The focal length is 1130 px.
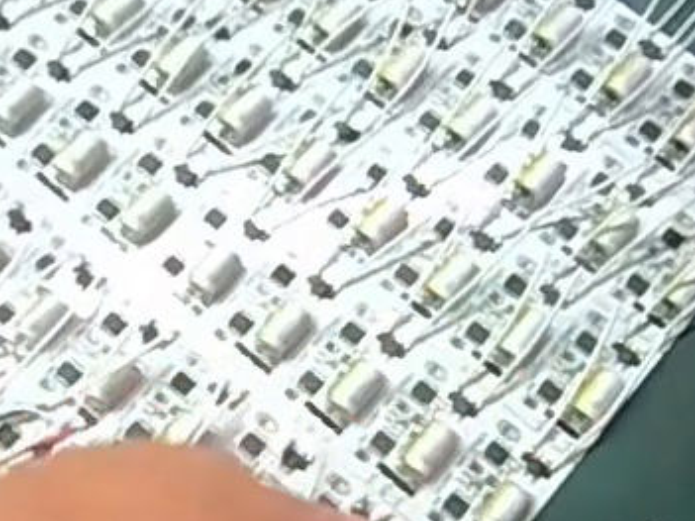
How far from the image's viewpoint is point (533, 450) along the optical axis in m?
0.26

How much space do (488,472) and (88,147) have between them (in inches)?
4.93

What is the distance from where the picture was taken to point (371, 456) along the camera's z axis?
0.26m

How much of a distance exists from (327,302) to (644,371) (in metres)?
0.08

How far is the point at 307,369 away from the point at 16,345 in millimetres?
68

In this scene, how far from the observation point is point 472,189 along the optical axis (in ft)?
0.93

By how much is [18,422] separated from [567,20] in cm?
16.6

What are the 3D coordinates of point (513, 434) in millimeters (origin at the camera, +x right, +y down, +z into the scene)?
(39, 41, 264)

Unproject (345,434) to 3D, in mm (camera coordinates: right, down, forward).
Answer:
(0, 41, 266)

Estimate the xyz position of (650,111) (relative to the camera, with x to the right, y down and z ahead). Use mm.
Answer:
(78, -38, 286)

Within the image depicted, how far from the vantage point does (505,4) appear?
0.973ft

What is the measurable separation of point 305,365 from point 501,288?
2.01 inches

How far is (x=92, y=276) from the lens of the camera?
0.28 metres

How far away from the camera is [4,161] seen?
0.29 meters

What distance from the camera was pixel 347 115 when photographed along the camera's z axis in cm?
29.1

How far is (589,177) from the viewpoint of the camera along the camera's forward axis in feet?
0.92

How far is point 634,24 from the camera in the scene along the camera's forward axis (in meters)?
0.29

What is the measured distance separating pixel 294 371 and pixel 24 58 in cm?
10.8
